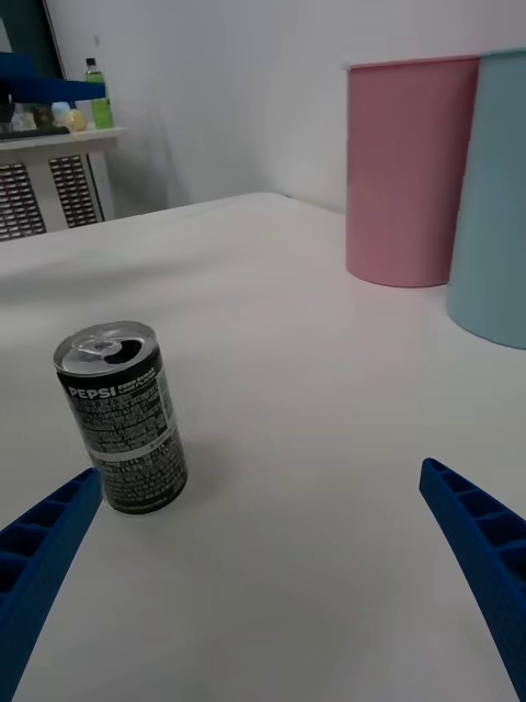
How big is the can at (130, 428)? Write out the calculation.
Actual span: about 11.4 cm
Opposite edges: (96, 324), (157, 509)
Span in the image = sqrt((157 - 96)^2 + (509 - 324)^2) = 195 px
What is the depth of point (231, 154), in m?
1.097
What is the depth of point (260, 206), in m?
0.894
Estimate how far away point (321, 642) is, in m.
0.191
